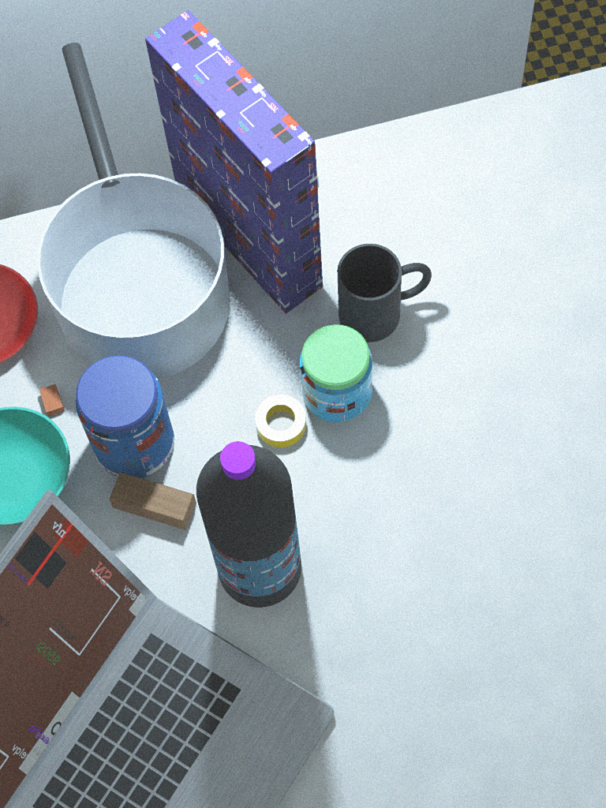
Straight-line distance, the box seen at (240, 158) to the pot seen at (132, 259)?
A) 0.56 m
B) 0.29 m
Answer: B) 0.29 m
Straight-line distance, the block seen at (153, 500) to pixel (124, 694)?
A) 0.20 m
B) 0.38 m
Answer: A) 0.20 m
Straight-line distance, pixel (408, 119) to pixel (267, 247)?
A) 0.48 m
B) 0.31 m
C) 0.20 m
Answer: B) 0.31 m
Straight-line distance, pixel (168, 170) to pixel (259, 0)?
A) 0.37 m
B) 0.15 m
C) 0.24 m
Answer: A) 0.37 m
